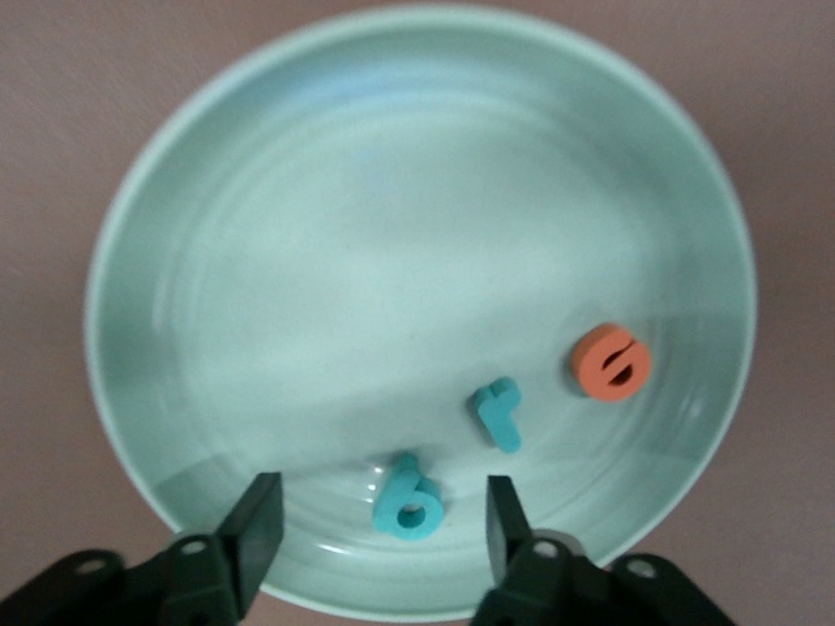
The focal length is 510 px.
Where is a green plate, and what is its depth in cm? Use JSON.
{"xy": [386, 221], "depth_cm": 15.7}
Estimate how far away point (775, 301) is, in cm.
17.9
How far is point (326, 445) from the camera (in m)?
0.183
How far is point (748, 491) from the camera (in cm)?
20.9
